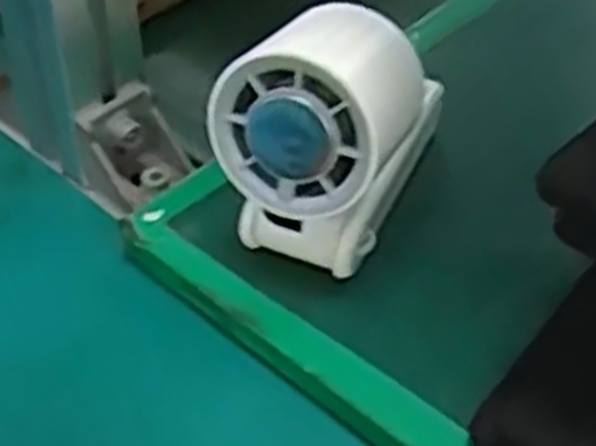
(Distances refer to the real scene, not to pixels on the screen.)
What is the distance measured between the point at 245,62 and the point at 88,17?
5.07 inches

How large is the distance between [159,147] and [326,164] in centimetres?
13.7

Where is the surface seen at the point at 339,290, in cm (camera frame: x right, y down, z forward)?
(1.6, 2.6, 40.2)

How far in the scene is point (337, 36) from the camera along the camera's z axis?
1.199ft

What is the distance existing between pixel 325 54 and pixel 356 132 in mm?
37

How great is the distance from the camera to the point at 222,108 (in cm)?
36.7

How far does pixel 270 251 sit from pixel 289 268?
0.034 ft

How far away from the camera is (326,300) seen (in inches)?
15.76

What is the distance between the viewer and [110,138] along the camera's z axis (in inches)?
17.49

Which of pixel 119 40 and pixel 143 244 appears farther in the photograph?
pixel 119 40

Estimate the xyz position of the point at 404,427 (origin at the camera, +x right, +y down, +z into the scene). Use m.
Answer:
(0.036, 0.069, 0.354)

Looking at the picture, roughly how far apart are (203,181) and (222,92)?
0.080 meters

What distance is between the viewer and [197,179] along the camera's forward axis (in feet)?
1.423

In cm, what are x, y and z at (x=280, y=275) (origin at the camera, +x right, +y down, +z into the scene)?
(-0.7, 2.0, 40.9)

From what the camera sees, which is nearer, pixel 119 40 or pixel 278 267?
pixel 278 267

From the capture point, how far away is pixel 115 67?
48.9 centimetres

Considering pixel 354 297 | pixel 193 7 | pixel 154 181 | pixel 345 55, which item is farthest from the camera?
pixel 193 7

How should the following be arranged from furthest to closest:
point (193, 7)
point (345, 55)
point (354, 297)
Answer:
point (193, 7) → point (354, 297) → point (345, 55)

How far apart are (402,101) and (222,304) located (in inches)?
3.96

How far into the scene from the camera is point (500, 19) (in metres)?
0.536

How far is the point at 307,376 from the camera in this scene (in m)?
0.369

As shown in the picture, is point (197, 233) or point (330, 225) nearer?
point (330, 225)

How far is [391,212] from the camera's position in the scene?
0.425m
